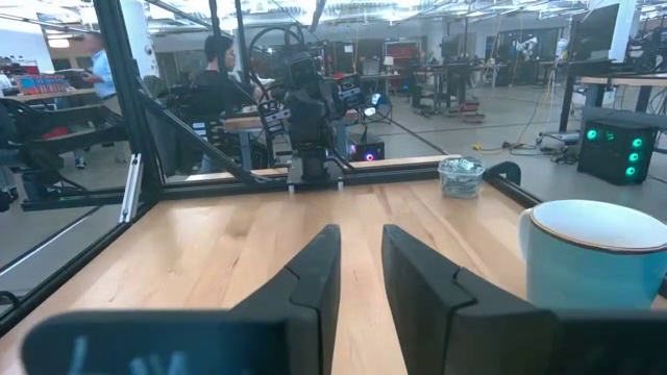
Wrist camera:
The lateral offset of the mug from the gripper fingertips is 0.18 meters right.
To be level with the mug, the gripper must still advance 0.12 meters.
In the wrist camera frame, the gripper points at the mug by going down.
